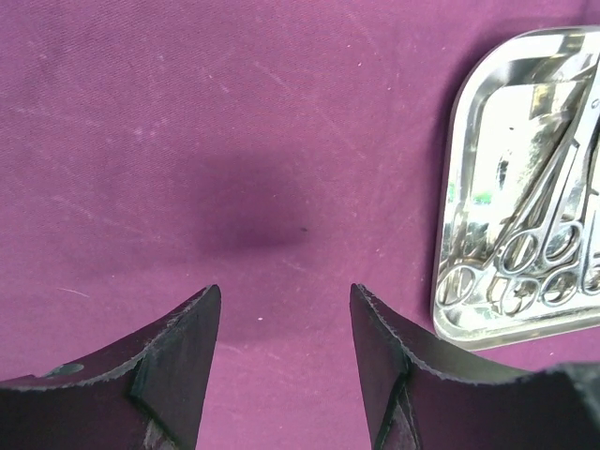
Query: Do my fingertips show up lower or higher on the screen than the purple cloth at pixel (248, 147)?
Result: Lower.
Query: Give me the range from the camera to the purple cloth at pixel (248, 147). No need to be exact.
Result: Approx. 152 mm.
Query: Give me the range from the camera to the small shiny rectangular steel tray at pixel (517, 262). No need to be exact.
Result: Approx. 200 mm.
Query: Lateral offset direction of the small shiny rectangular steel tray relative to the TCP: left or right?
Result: Right.
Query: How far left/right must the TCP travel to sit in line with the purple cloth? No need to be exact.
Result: 15 mm to the left.
